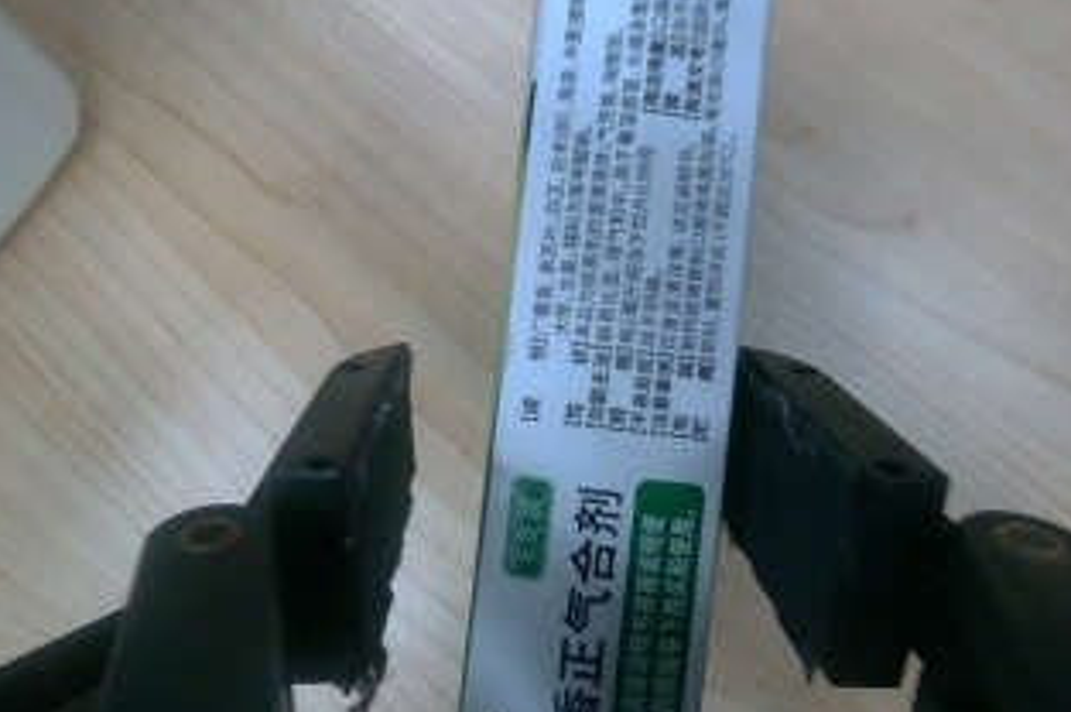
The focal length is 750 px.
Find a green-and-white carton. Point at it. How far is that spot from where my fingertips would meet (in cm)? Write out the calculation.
Where the fingertips would meet: pixel (553, 415), depth ≈ 11.2 cm
Green-and-white carton: pixel (614, 402), depth ≈ 8.6 cm
Forward = object depth − fingertip depth = 8.6 − 11.2 = -2.6 cm
Right of the fingertips ≈ 0.5 cm
Down from the fingertips ≈ -0.3 cm
Distance = √(forward² + right² + down²) = √((-2.6)² + 0.5² + (-0.3)²) = 2.7 cm
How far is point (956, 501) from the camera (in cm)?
17.7
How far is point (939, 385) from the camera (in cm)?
17.8
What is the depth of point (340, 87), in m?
0.184
